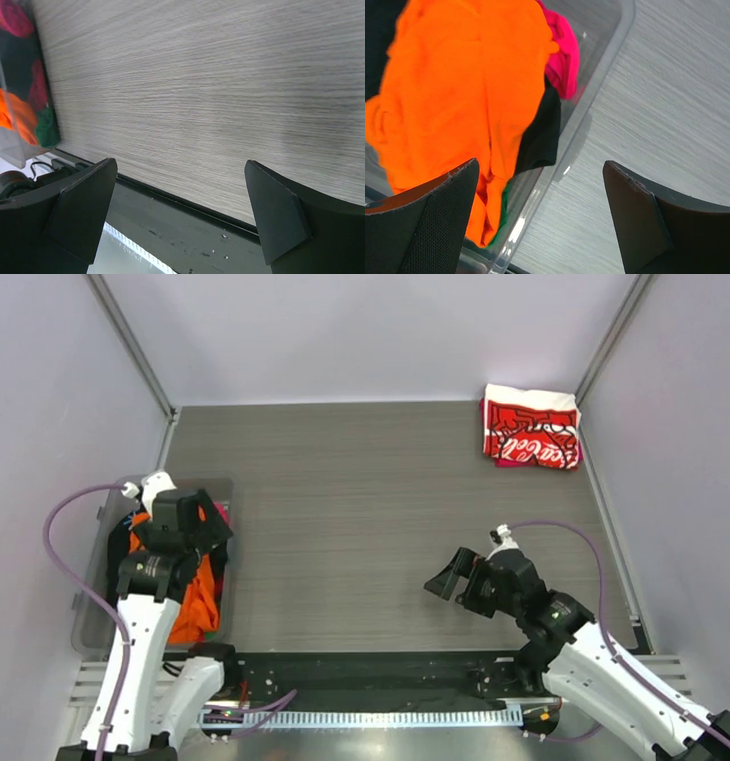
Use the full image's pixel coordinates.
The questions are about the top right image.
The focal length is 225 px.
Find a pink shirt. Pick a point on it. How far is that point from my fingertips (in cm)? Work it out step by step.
Where the fingertips would meet: at (542, 165), depth ≈ 14.9 cm
Pink shirt: at (564, 57), depth ≈ 29.8 cm
Forward = object depth - fingertip depth = 29.8 - 14.9 = 14.9 cm
Right of the fingertips ≈ 2.6 cm
Down from the fingertips ≈ -12.6 cm
Distance = sqrt(forward^2 + right^2 + down^2) = sqrt(14.9^2 + 2.6^2 + (-12.6)^2) = 19.7 cm
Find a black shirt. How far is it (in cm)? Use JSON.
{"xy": [541, 134], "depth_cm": 26.4}
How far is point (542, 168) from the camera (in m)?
0.262
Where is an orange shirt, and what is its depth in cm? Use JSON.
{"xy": [462, 85], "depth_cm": 20.3}
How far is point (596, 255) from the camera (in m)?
0.355
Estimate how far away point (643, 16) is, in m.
0.371
